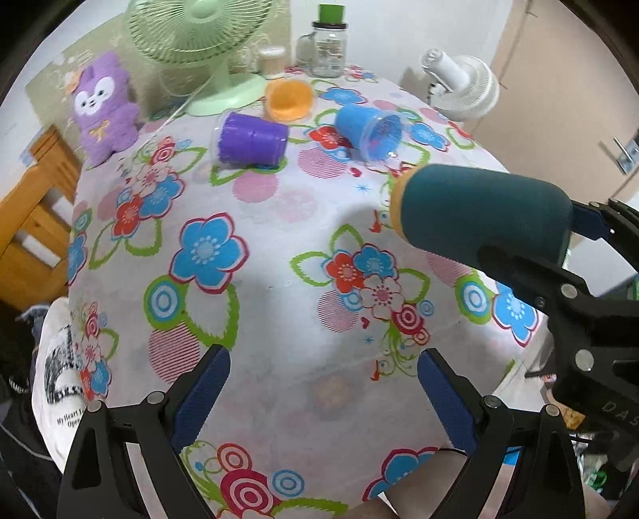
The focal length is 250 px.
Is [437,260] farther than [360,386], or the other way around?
[437,260]

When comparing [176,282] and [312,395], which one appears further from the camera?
[176,282]

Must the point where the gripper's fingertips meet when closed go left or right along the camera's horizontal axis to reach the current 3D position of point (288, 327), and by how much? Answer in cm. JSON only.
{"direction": "left", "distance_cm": 2.8}

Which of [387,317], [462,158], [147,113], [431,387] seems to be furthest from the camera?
[147,113]

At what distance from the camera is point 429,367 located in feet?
0.325

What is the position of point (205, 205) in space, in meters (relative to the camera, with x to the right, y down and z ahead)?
(-0.134, -0.084, 0.253)

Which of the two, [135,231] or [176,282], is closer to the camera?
[176,282]

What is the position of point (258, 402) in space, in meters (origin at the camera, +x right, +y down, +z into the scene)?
(-0.052, 0.103, 0.180)

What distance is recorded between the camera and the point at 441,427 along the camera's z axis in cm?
17.4

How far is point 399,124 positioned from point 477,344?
27.7 cm

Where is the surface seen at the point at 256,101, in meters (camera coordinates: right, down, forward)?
(-0.121, -0.329, 0.358)

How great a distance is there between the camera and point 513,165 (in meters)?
0.918

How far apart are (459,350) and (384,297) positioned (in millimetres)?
94

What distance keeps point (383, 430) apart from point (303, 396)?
7.5 centimetres

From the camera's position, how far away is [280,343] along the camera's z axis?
20.1 cm

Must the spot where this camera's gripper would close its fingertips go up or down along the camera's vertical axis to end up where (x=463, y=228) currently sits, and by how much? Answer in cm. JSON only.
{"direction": "up", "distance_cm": 6.0}

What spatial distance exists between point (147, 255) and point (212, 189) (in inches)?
4.39

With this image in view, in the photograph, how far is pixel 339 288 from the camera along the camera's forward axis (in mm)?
223

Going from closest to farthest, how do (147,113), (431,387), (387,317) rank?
1. (431,387)
2. (387,317)
3. (147,113)

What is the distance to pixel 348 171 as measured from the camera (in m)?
0.282

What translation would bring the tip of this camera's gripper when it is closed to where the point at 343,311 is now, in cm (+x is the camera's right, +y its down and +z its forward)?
(1.9, -0.5, 8.4)

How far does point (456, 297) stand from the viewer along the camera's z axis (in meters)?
0.225

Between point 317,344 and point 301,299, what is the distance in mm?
42

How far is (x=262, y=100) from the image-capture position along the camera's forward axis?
35.7cm

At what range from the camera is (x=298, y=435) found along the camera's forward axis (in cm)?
17.1

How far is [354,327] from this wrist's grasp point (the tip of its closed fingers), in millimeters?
85

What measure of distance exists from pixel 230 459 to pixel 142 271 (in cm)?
20.9
